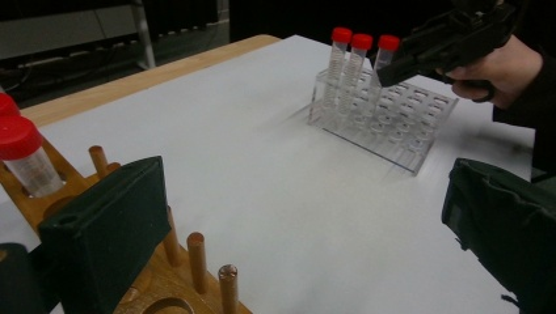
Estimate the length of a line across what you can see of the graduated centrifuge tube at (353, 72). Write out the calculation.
Real span ≈ 9.4 cm
Edge pixels: (343, 113), (363, 35)
Span in pixels = √((363 − 343)² + (113 − 35)²) = 81 px
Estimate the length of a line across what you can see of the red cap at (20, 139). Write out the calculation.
Real span ≈ 2.0 cm
Edge pixels: (20, 117), (20, 157)
Span in pixels = 157 − 117 = 40 px
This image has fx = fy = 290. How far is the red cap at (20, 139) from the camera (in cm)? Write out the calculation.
Depth = focal length × real span ÷ span in pixels = 290 × 2.0 ÷ 40 = 14.5 cm
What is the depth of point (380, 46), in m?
0.319
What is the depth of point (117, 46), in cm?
203.9
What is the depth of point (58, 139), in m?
0.331
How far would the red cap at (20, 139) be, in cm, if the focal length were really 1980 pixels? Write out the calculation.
Depth = focal length × real span ÷ span in pixels = 1980 × 2.0 ÷ 40 = 99.0 cm
